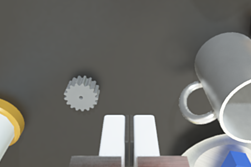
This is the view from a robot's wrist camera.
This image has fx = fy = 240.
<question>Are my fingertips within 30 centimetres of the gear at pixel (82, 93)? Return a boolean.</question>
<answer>true</answer>
